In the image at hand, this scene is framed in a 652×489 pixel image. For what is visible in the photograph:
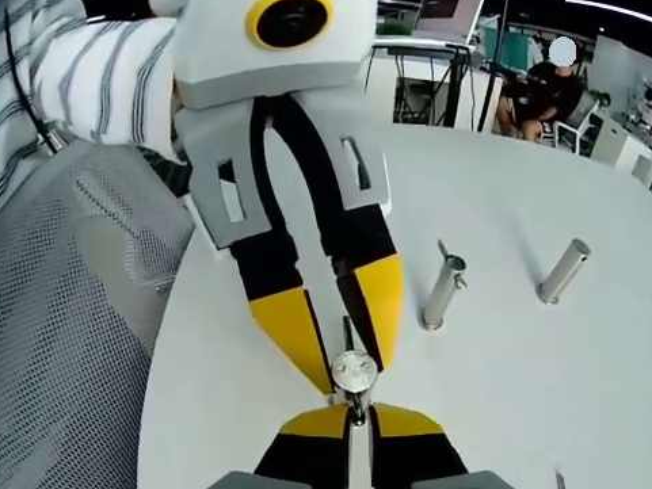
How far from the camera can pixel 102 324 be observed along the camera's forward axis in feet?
0.59

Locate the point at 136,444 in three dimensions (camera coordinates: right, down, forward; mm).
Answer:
(-159, 153, 150)

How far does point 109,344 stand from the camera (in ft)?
0.58

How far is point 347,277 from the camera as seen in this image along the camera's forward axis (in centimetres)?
11.0

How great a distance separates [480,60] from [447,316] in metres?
2.12

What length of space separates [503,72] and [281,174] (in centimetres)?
176.0

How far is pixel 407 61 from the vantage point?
155.6 cm

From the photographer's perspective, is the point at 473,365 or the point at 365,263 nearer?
the point at 365,263

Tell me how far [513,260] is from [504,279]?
0.03 metres

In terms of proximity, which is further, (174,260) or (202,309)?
(174,260)

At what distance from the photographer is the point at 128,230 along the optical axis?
0.750 feet

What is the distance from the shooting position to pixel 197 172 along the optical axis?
100mm

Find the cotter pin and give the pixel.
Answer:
[358, 415]

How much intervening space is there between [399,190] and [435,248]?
0.332 feet

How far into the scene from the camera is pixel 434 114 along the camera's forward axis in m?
2.12

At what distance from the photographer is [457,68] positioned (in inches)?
24.65

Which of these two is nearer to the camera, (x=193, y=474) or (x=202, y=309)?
(x=193, y=474)

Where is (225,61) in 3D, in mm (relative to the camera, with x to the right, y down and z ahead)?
(-35, -65, 81)
